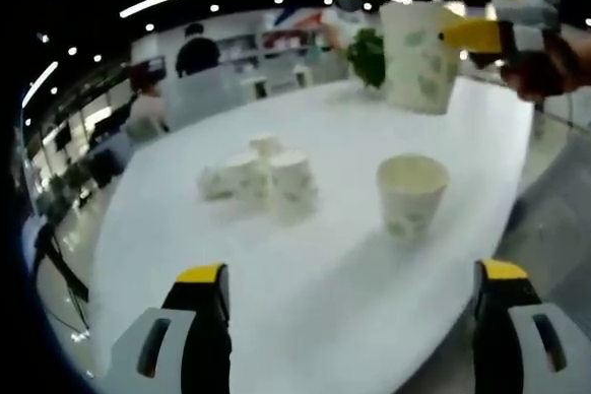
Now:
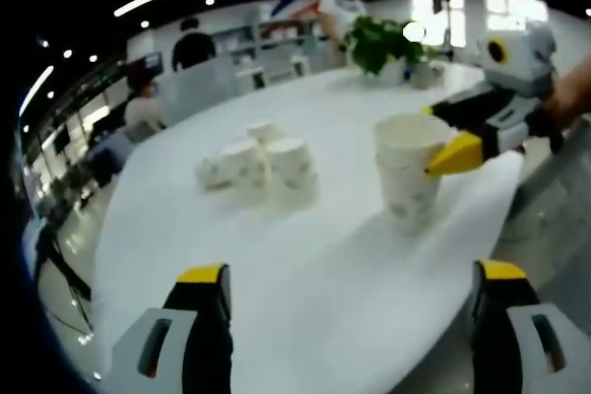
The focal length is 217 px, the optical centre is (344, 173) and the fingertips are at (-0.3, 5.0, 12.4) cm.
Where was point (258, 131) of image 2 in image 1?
[260, 143]
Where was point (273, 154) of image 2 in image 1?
[275, 168]
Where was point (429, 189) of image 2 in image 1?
[426, 209]
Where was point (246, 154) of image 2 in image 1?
[247, 167]
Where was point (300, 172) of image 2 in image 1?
[301, 186]
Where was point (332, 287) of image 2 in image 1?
[331, 300]
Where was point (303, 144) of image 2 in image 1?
[304, 159]
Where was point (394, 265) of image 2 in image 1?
[392, 280]
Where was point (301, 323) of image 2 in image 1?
[300, 331]
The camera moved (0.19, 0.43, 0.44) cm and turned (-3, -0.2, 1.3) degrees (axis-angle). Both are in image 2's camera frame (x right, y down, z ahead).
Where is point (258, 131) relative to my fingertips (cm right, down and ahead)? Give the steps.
Match in image 1: (260, 143)
Lens distortion: small
Without the rotation = (260, 143) rotated by (3, 0.2, -1.3) degrees = (259, 133)
Disparity in y = 133 - 131 = 2 px, too small to triangulate
Estimated depth ≈ 31.7 cm
Right of the camera ≈ -13.5 cm
Down from the camera ≈ -6.6 cm
From the fingertips = (right, down, depth) - fingertips = (-13.5, -6.6, 31.7) - (-0.3, 5.0, 12.4) = (-13.2, -11.6, 19.3) cm
Between the fingers? no
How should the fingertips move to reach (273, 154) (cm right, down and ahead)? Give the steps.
Match in image 1: (275, 168)
Lens distortion: small
Without the rotation = (275, 168) rotated by (3, 0.2, -1.3) degrees = (275, 158)
Disparity in y = 158 - 154 = 4 px, too small to triangulate
Estimated depth ≈ 24.2 cm
Right of the camera ≈ -8.2 cm
Down from the camera ≈ -2.2 cm
From the fingertips = (right, down, depth) - fingertips = (-8.2, -2.2, 24.2) - (-0.3, 5.0, 12.4) = (-7.9, -7.2, 11.8) cm
Between the fingers? no
